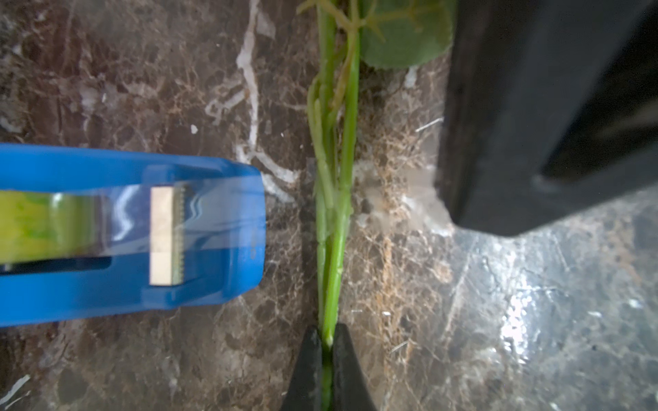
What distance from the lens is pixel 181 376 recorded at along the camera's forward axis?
0.106 m

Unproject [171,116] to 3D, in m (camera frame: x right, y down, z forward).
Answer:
(-0.074, -0.040, 0.110)

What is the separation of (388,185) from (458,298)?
0.168ft

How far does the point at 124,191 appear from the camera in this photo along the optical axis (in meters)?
0.076

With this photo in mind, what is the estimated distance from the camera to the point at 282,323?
101 mm

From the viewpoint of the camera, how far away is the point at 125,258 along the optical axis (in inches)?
2.97

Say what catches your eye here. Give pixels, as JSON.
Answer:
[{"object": "yellowish-clear roll", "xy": [38, 224]}]

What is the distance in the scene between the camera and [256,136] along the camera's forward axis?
0.105 meters

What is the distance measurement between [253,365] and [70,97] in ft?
0.509

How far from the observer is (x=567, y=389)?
3.44 inches

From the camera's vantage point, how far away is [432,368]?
0.093 metres

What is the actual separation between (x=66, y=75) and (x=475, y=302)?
219 mm

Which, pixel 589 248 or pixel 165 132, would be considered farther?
pixel 165 132

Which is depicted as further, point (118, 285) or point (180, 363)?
point (180, 363)

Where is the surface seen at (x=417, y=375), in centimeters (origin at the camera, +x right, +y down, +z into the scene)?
(3.7, 6.5, 9.4)

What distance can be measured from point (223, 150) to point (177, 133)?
0.083 ft

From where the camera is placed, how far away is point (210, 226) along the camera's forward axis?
0.073m
